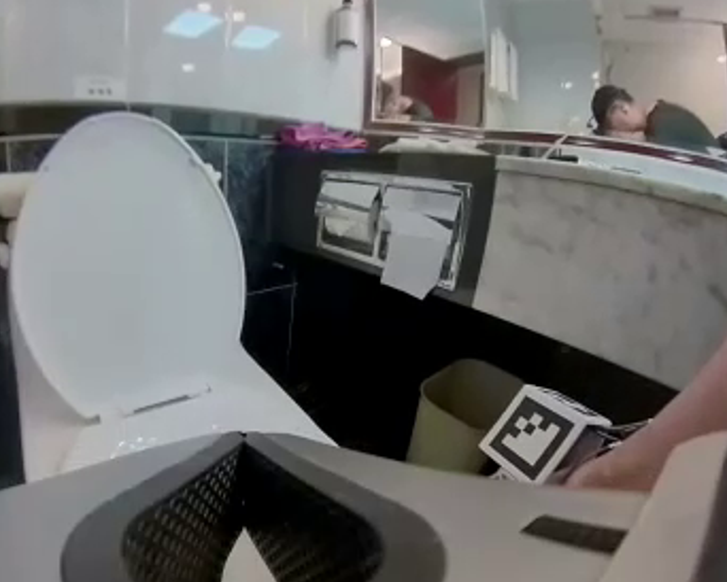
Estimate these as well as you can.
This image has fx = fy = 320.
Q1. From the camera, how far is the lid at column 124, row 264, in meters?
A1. approximately 0.362 m

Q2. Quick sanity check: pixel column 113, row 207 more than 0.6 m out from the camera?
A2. nope

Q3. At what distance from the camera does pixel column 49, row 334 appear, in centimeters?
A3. approximately 28.2 cm

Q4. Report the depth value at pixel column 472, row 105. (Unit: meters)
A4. approximately 0.978 m

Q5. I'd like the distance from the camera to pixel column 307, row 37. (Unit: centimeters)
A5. approximately 71.7 cm

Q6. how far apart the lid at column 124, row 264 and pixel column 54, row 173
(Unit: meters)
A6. approximately 0.163 m

